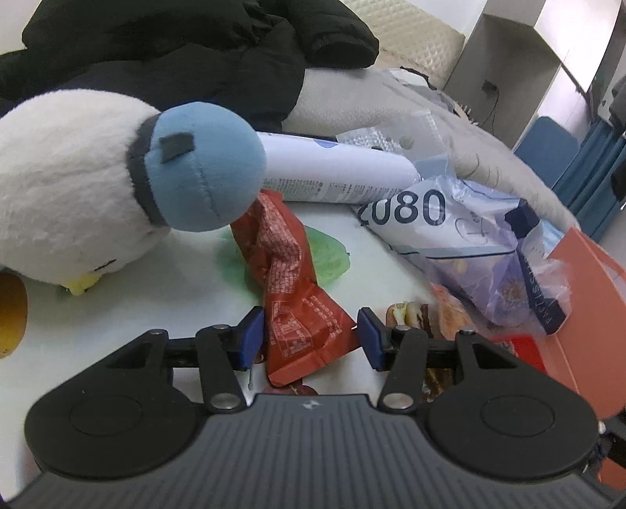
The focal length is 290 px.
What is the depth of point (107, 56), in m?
0.205
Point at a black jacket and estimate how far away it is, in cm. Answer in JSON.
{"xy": [242, 55], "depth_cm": 30.7}
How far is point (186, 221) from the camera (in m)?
0.122
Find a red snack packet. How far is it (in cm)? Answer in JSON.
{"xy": [309, 331], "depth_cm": 13.8}
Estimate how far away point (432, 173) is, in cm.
33.2
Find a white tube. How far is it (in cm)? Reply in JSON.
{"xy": [305, 168], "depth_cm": 23.0}
